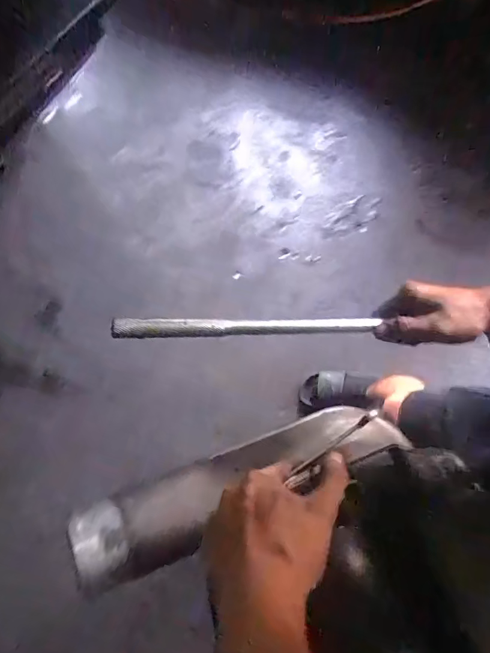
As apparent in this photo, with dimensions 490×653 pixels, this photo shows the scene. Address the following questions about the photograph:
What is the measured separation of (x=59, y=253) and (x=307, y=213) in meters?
0.96

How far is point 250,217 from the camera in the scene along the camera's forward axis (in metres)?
1.61

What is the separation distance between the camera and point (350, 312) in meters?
1.63

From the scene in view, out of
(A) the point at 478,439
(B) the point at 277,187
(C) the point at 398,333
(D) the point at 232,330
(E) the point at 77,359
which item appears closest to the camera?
(D) the point at 232,330

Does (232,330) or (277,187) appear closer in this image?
(232,330)

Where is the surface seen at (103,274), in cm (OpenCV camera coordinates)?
(-54.0, -19.8, 158.5)

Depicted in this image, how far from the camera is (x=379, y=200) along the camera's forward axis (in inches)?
63.31

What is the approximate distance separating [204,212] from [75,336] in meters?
0.72

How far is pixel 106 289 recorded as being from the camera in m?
1.58

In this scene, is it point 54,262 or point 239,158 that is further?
point 239,158

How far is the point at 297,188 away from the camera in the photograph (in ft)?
5.45

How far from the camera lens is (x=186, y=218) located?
1.73 m

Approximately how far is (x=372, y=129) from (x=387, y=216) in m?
0.42

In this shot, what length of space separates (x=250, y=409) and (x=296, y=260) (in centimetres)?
57.3

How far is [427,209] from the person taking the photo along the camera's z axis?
1.56 meters

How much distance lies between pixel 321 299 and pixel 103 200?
3.061ft

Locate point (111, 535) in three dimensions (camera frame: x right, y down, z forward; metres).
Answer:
(-0.134, 0.211, 0.420)

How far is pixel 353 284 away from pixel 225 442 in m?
0.79

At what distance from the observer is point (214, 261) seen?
5.100ft

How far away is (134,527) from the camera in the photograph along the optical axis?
0.43 m

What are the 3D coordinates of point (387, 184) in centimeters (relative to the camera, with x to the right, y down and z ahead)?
(56.4, -56.2, 164.3)

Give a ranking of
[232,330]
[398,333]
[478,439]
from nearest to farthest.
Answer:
[232,330], [398,333], [478,439]

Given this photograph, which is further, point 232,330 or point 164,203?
point 164,203
